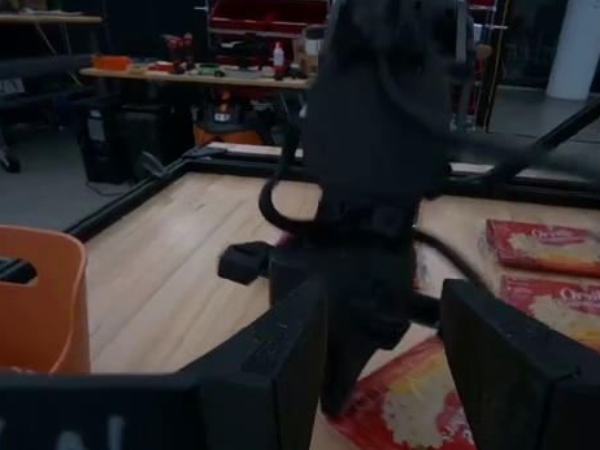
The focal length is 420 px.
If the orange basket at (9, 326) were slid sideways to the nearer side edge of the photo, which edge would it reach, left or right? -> left
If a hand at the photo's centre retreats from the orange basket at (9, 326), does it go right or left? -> right
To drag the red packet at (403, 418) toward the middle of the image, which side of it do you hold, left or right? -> left
